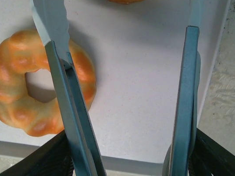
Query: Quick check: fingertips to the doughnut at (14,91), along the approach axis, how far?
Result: Close to 6.5 centimeters.
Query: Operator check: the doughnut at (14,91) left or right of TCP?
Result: Pretty sure it's left.
